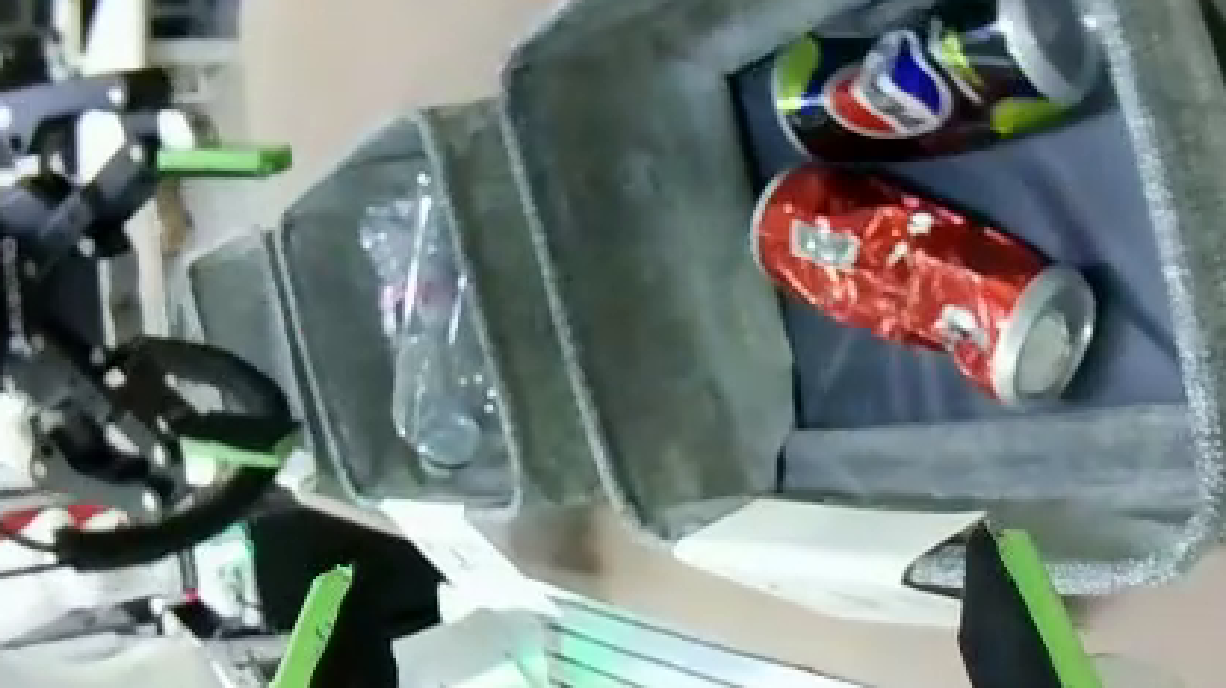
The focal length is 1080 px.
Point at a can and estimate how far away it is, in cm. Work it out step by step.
Pixel: (887, 261)
Edges: (891, 340), (954, 210)
Size in the image = √((954 − 891)² + (340 − 210)²) = 144 px
Physical size ≈ 5.1 cm
Depth = focal length × physical size ÷ size in the image = 1080 × 5.1 ÷ 144 = 38.2 cm
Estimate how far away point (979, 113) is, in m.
0.329
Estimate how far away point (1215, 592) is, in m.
0.318
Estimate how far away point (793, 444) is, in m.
0.469
